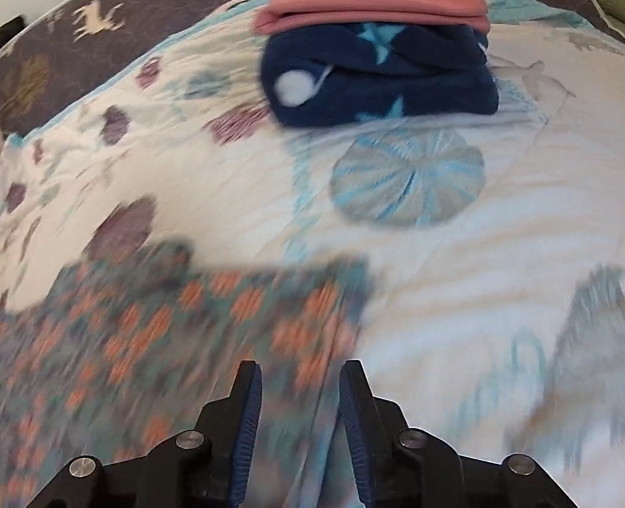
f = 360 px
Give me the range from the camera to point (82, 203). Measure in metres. About 0.419 m from the camera.
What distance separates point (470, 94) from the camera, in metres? It's 0.267 m away.
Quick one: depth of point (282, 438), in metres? Looks like 0.141 m.
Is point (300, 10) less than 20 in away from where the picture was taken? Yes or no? Yes
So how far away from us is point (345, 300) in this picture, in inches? Roughly 7.1 in.
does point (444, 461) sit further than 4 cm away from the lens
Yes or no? Yes
